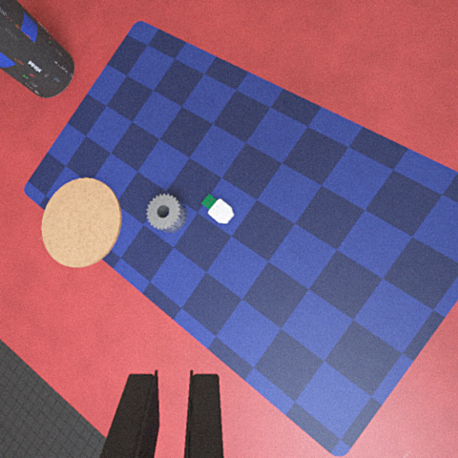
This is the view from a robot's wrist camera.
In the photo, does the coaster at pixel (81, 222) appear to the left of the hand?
yes
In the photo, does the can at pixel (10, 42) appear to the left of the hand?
yes
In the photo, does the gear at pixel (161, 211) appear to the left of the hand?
yes
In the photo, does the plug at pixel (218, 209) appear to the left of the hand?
no
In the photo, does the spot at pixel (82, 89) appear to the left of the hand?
yes
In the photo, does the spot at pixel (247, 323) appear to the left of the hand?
no
